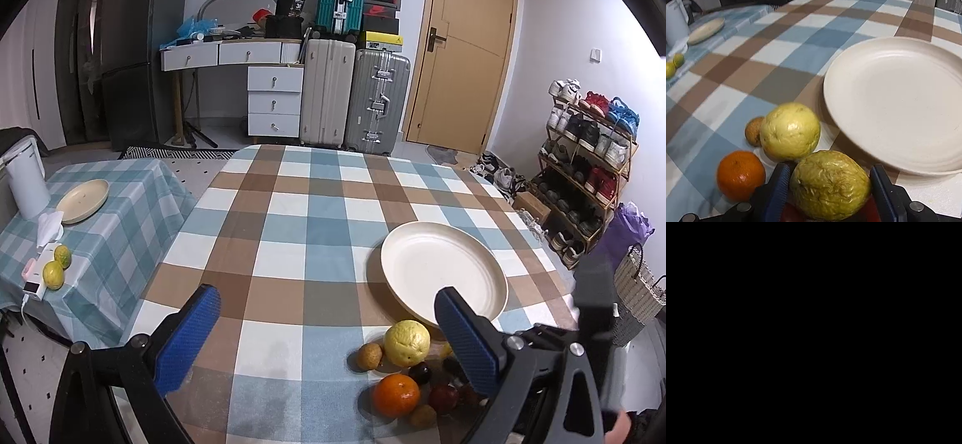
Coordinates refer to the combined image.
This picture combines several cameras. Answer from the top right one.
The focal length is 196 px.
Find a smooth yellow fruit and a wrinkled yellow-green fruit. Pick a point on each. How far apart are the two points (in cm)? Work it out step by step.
Smooth yellow fruit: pixel (790, 131), depth ≈ 13.8 cm
Wrinkled yellow-green fruit: pixel (829, 185), depth ≈ 10.3 cm
Gap in the image plane ≈ 3.9 cm
Depth gap = 13.8 − 10.3 = 3.5 cm
Total distance = √(gap in the image plane² + depth gap²) = √(3.9² + 3.5²) = 5.2 cm
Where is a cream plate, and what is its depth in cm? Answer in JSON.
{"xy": [912, 105], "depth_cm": 19.6}
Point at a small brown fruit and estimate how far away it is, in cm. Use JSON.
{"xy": [753, 130], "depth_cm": 16.7}
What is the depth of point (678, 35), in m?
0.690
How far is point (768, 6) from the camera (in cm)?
77.0
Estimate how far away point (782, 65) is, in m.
0.267
